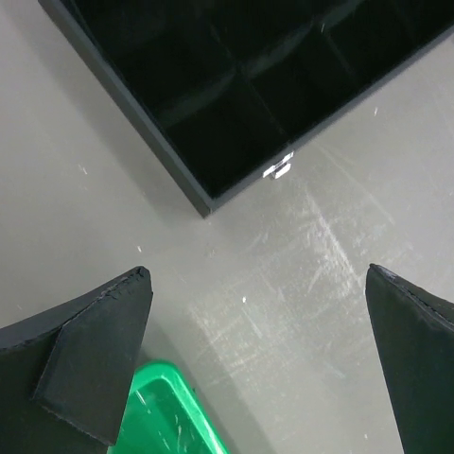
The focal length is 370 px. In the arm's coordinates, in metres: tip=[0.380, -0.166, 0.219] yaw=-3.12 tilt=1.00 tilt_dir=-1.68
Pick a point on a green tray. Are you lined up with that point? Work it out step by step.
Green tray: pixel (166, 420)
Where the gripper would land if lowered straight down: (217, 272)
Gap right in the image: about -0.044 m
Gap up in the image: about -0.132 m
Image right, in the arm's axes = (cos(yaw), sin(yaw)) = (cos(-3.12), sin(-3.12)) = (-1.000, -0.022)
Image up, in the arm's axes = (-sin(yaw), cos(yaw)) = (0.022, -1.000)
Move = gap right * image right + gap up * image up = -0.044 * (-1.000, -0.022) + (-0.132) * (0.022, -1.000) = (0.041, 0.133) m
Goal = tip + move = (0.380, -0.166) + (0.041, 0.133) = (0.421, -0.033) m
Length of the move = sqrt(0.041^2 + 0.133^2) = 0.139 m
Lined up (within 0.02 m)? 0.139 >= 0.02, so no
